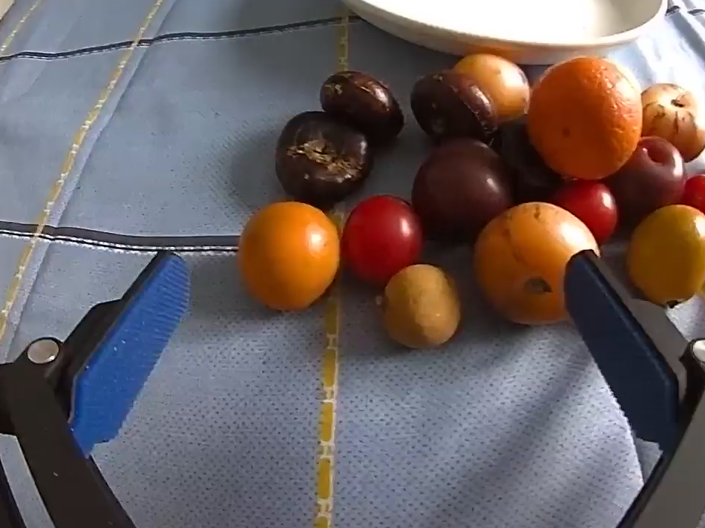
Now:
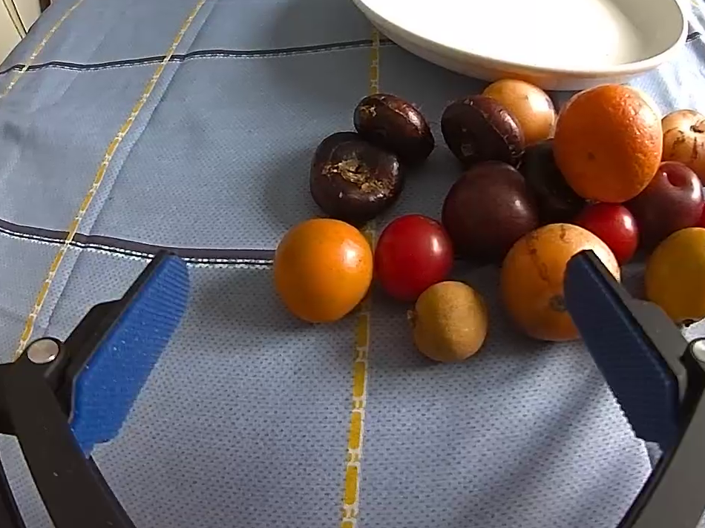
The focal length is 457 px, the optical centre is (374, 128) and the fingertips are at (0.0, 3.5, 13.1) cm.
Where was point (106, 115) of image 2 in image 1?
[75, 103]
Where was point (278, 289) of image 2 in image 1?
[244, 276]
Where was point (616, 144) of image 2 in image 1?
[593, 119]
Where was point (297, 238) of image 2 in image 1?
[261, 223]
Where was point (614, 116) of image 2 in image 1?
[590, 90]
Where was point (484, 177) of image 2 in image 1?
[455, 155]
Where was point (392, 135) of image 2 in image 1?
[360, 113]
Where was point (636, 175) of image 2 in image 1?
[614, 150]
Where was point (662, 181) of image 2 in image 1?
[642, 157]
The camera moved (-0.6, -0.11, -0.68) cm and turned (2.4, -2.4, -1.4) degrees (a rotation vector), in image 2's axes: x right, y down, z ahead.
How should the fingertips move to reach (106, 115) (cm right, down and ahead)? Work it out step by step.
Same point in image 1: (75, 103)
Lens distortion: too large to triangulate
Depth ~ 26.9 cm
Right of the camera ~ -18.0 cm
Down from the camera ~ -0.9 cm
From the fingertips = (right, down, depth) - fingertips = (-18.0, -0.9, 26.9) - (0.0, 3.5, 13.1) = (-18.0, -4.4, 13.8) cm
Between the fingers? no
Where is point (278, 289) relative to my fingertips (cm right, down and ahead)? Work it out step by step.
Same point in image 1: (244, 276)
Lens distortion: too large to triangulate
Depth ~ 15.6 cm
Right of the camera ~ -3.5 cm
Down from the camera ~ 5.8 cm
From the fingertips = (right, down, depth) - fingertips = (-3.5, 5.8, 15.6) - (0.0, 3.5, 13.1) = (-3.5, 2.3, 2.5) cm
Between the fingers? no
